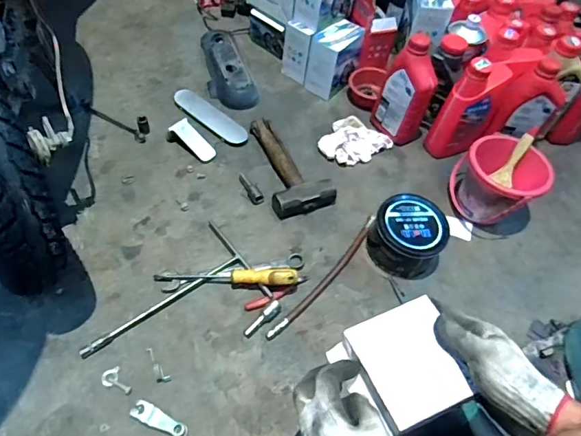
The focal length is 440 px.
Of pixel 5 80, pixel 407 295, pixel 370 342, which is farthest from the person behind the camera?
pixel 407 295

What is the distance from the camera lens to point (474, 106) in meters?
0.93

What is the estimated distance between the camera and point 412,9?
1.06 m

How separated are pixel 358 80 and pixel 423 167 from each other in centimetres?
27.5

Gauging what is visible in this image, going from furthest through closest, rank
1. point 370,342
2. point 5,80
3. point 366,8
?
point 366,8, point 5,80, point 370,342

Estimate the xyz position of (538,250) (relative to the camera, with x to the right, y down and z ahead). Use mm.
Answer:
(502, 66, 921)

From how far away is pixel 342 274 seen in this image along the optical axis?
82.7cm

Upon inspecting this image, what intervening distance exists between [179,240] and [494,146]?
0.67 m

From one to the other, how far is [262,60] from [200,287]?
2.512 ft

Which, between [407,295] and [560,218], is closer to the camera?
[407,295]

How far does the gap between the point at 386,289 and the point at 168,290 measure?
395 millimetres

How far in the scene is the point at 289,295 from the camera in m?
0.77

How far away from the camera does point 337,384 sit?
16.73 inches

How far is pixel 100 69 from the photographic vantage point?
1109 millimetres

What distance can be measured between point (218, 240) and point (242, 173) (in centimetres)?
18.3

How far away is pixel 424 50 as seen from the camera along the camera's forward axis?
904 millimetres

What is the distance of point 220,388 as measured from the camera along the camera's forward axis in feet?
2.22

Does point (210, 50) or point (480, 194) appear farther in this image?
point (210, 50)

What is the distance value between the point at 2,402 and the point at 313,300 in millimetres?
512

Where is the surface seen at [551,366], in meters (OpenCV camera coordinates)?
(0.447, 0.254, 0.781)

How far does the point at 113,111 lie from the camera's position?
1.02 metres

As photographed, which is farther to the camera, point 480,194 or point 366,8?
point 366,8

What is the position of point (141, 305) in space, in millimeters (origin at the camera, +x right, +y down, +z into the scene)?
(-261, 153, 749)
